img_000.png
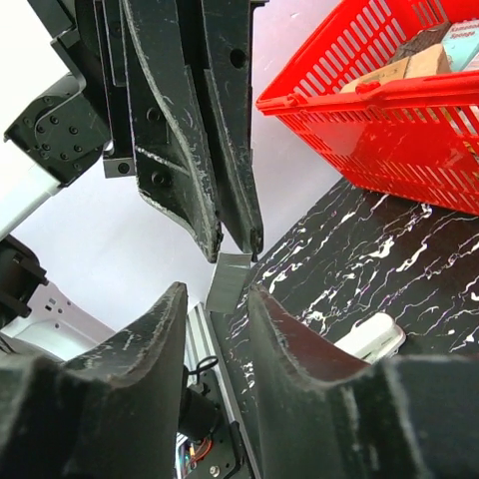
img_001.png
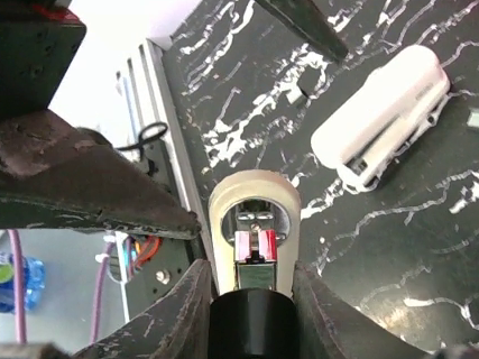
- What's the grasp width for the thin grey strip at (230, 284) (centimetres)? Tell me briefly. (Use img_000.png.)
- Close to 1.2cm.
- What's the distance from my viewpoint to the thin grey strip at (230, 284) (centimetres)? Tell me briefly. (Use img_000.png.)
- Depth: 13.7cm.
